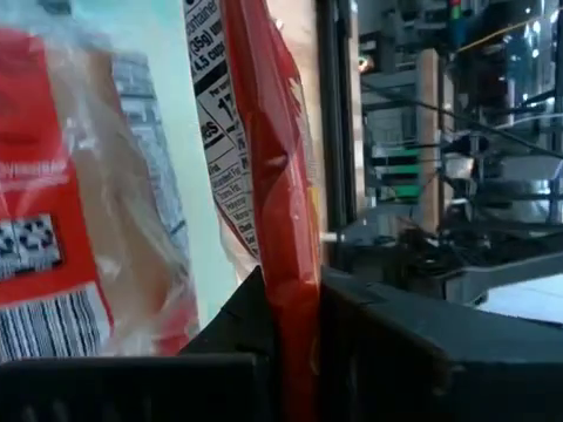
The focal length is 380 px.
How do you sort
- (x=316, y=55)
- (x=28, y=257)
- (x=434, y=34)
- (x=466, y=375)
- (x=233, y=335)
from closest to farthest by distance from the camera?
(x=466, y=375), (x=233, y=335), (x=28, y=257), (x=316, y=55), (x=434, y=34)

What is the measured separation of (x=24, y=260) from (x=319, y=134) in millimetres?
410

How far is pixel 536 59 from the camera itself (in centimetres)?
301.3

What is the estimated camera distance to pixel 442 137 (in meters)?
1.74

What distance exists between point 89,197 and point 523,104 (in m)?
3.63

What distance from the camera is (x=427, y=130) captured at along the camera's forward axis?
1.73m

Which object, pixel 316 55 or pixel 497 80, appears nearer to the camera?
pixel 316 55

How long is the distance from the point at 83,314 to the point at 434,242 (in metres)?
0.48

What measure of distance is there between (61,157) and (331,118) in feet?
1.33

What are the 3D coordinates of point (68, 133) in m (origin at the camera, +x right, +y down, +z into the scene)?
(-0.076, -0.028, 0.129)

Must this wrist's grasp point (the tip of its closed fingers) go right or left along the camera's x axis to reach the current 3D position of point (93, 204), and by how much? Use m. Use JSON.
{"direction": "left", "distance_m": 0.070}

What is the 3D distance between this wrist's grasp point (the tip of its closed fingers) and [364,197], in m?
0.51

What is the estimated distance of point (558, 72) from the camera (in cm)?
298.1

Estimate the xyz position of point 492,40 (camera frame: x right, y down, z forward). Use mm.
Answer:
(1606, -1310, 3053)

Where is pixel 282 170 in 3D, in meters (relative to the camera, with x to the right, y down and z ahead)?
(0.000, -0.008, 0.076)

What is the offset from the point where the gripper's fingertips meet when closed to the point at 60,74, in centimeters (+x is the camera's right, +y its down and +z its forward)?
(-8.0, -6.9, 1.9)

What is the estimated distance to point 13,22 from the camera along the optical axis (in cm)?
11.5

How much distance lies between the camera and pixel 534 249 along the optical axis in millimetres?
496

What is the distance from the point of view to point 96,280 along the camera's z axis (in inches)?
5.17

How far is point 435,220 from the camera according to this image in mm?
1758

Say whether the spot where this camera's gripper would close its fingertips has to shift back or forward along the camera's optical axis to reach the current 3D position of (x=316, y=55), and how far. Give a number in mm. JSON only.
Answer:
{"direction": "forward", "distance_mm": 348}

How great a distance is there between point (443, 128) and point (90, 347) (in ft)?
5.99

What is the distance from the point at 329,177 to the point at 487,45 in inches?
126.47

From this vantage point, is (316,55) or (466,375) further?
(316,55)

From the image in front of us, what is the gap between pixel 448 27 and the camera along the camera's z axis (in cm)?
302.0

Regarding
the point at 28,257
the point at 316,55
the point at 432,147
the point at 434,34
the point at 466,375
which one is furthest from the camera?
the point at 434,34

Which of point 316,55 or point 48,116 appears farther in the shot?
point 316,55
